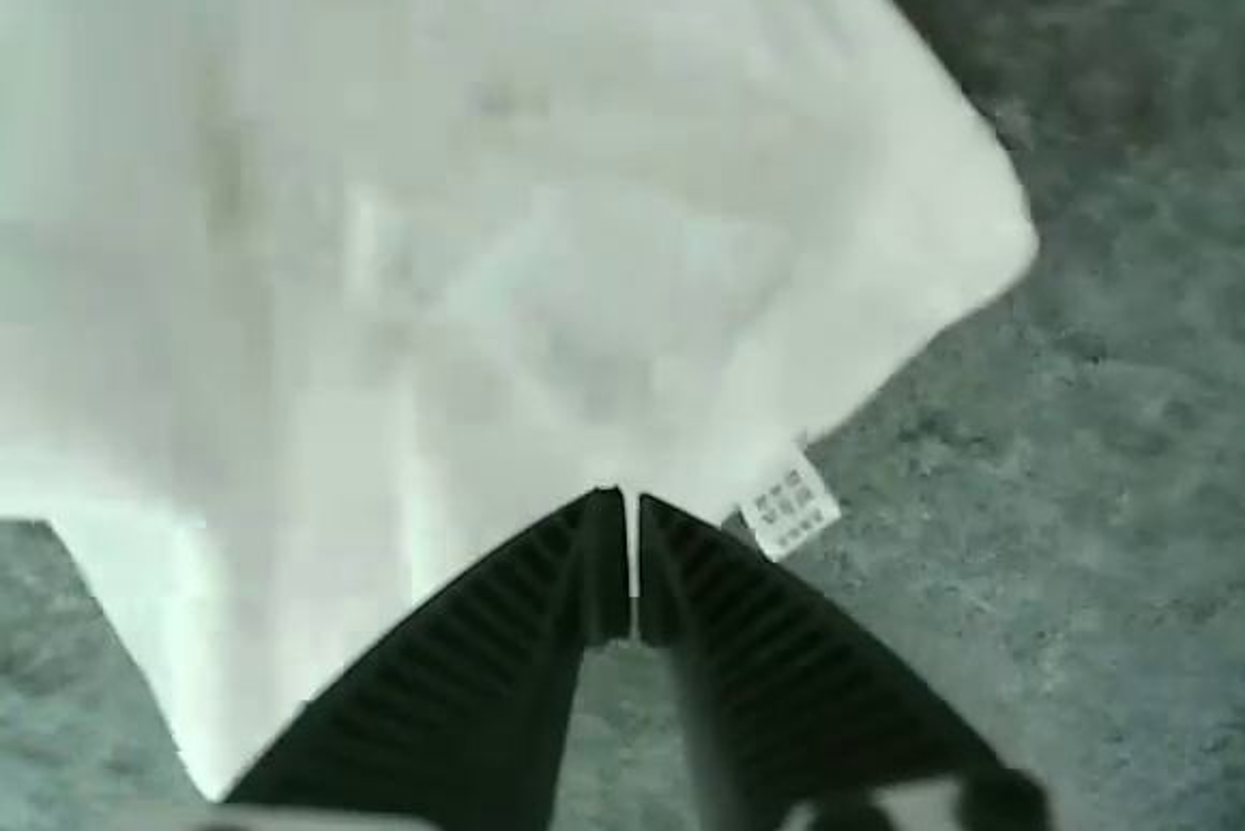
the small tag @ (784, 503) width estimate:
16 millimetres
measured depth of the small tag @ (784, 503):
177 millimetres
